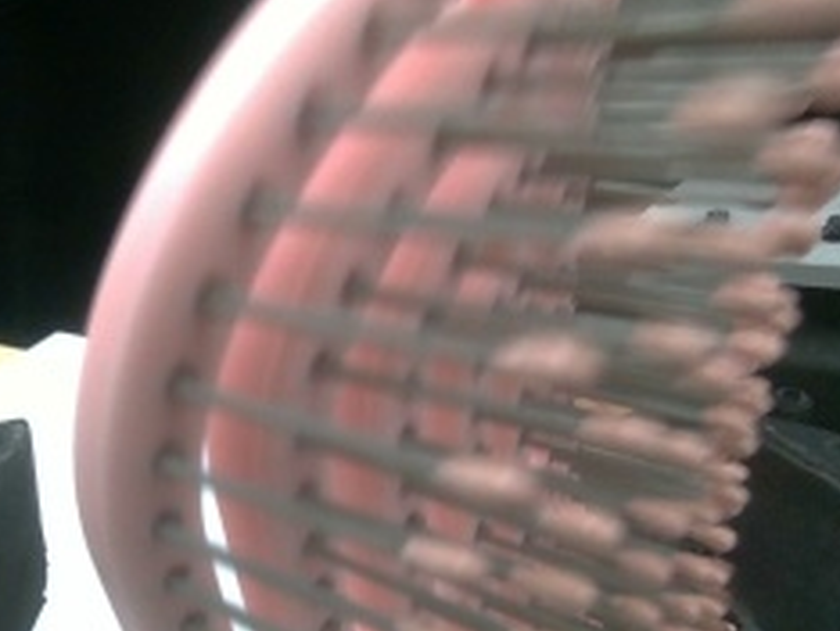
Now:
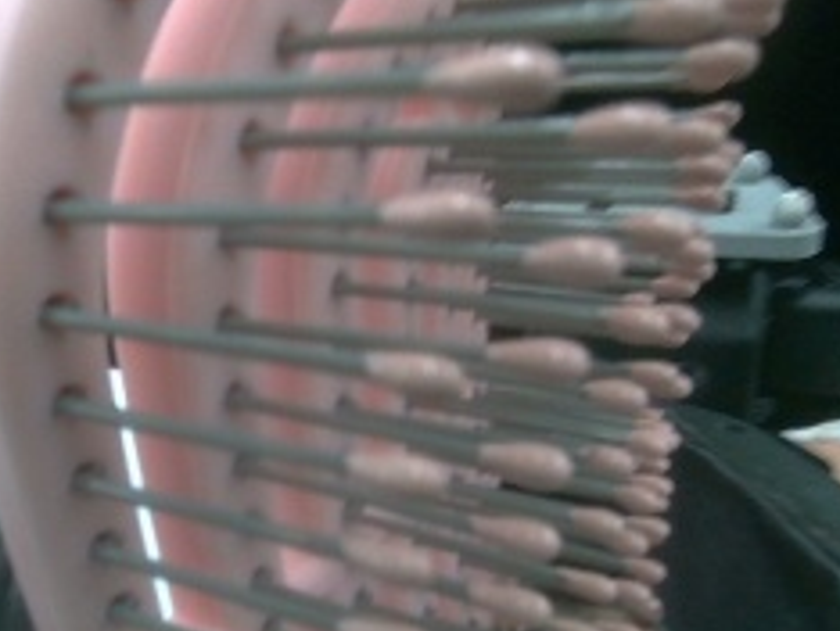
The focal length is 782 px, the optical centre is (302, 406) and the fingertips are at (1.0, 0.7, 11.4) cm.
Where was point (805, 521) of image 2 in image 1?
out of view
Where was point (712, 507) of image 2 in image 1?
[831, 533]
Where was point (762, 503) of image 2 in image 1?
out of view
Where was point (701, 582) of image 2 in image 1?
[818, 607]
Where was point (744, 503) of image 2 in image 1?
out of view
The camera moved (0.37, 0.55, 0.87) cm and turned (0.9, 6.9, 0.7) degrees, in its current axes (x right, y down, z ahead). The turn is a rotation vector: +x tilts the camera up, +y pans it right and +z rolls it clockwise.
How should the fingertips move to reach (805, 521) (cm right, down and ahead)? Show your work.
Match in image 1: out of view, so can't triangulate
Depth by eye ≈ 7.7 cm
Right of the camera = (x − centre x) × depth / focal length = (805 − 302) × 7.7 / 782 = 5.0 cm
Down from the camera = (y − centre y) × depth / focal length = (521 − 406) × 7.7 / 782 = 1.1 cm
From the fingertips = (right, down, depth) − fingertips = (5.0, 1.1, 7.7) − (1.0, 0.7, 11.4) = (4.0, 0.4, -3.7) cm
If I closed now, would that point be between the fingertips? maybe
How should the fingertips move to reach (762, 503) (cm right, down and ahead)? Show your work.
Match in image 1: out of view, so can't triangulate
Depth by eye ≈ 8.1 cm
Right of the camera = (x − centre x) × depth / focal length = (762 − 302) × 8.1 / 782 = 4.8 cm
Down from the camera = (y − centre y) × depth / focal length = (503 − 406) × 8.1 / 782 = 1.0 cm
From the fingertips = (right, down, depth) − fingertips = (4.8, 1.0, 8.1) − (1.0, 0.7, 11.4) = (3.8, 0.3, -3.3) cm
If I closed now, would that point be between the fingertips? maybe
